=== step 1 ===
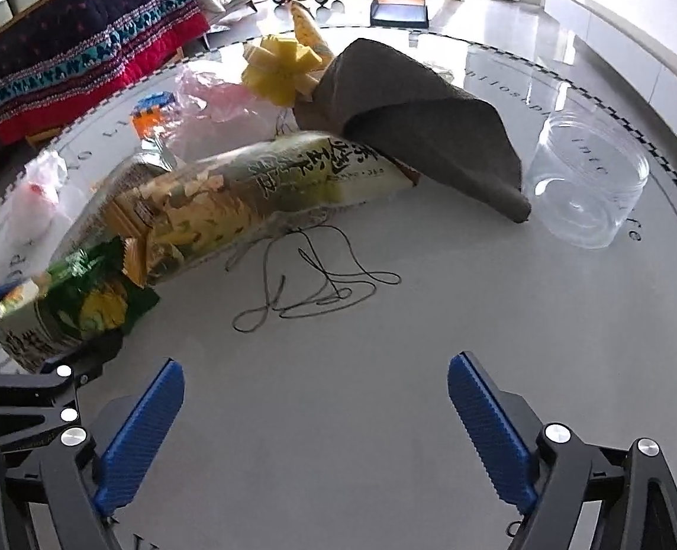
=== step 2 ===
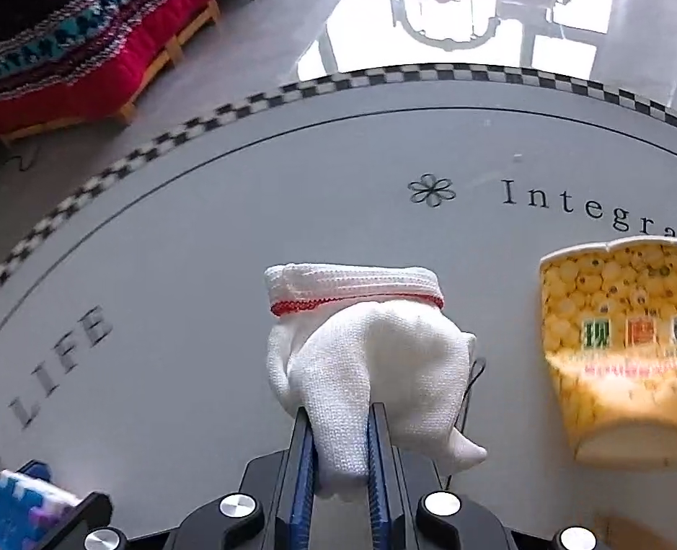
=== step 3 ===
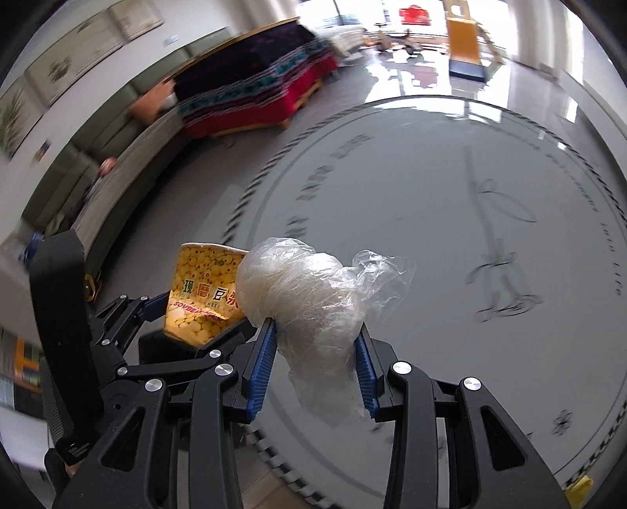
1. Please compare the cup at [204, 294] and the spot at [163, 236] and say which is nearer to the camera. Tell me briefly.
The cup at [204, 294] is closer to the camera.
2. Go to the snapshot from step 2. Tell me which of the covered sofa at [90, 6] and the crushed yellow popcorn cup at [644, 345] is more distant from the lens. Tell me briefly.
That would be the covered sofa.
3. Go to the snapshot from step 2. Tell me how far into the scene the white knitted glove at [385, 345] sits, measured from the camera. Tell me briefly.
11.9 centimeters from the camera.
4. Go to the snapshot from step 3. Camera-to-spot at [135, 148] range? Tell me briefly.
Depth: 114.3 centimeters.
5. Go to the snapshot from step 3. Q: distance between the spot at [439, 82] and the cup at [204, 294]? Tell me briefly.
Best guess: 202.1 centimeters.
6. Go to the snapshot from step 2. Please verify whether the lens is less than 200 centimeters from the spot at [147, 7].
Yes.
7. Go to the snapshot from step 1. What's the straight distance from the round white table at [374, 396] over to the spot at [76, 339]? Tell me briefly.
Approximately 15.3 centimeters.
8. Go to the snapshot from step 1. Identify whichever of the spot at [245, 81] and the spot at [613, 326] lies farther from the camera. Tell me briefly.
Probably the spot at [245, 81].
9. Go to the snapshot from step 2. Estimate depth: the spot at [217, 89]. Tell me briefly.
Around 111.6 centimeters.
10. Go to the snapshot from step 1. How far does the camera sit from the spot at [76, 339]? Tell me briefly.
It's roughly 15.1 centimeters from the lens.
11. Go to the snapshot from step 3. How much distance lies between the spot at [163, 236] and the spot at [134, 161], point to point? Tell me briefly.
That's roughly 59.4 centimeters.
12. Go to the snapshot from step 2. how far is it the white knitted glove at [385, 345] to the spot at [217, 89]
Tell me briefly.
My estimate is 118.5 centimeters.
